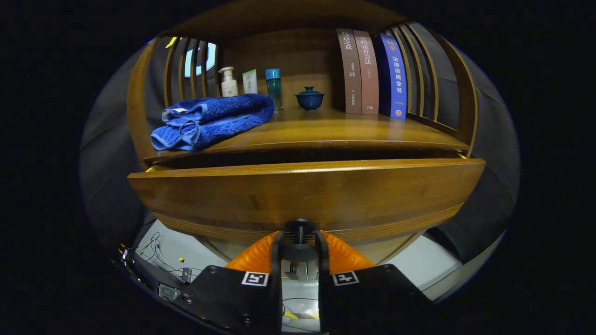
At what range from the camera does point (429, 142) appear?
0.416 ft

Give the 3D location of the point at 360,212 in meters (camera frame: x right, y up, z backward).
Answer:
(0.050, -0.037, -0.118)

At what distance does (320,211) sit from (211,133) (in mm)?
148

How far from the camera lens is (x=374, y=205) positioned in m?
0.113

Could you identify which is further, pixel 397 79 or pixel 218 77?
pixel 218 77

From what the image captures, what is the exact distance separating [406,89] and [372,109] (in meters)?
0.103

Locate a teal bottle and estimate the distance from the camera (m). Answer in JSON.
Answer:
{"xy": [274, 88], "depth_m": 0.311}

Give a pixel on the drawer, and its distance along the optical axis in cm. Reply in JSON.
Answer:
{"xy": [302, 195], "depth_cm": 10.9}

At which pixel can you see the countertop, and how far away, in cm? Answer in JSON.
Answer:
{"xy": [335, 130], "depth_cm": 16.5}

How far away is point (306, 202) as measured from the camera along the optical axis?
0.113 meters

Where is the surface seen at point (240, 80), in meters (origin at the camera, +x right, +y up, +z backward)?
(-0.192, 0.342, -0.368)

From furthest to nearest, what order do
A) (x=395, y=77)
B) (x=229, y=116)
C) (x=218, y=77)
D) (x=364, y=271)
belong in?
(x=218, y=77) > (x=395, y=77) > (x=229, y=116) > (x=364, y=271)

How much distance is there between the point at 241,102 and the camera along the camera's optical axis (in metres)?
0.184

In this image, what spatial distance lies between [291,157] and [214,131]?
3.88 inches

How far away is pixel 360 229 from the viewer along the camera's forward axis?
12.9 cm

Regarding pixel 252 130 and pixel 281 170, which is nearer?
pixel 281 170

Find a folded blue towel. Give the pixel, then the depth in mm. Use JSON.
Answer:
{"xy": [212, 121], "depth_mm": 159}

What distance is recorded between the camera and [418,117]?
0.237 m

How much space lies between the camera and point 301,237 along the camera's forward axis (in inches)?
4.42

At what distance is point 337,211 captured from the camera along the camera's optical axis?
118mm

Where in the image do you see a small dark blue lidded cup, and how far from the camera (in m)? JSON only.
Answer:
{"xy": [309, 98], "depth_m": 0.302}

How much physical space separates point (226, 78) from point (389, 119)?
39.7 cm

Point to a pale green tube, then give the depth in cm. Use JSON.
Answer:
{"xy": [250, 81], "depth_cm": 29.6}
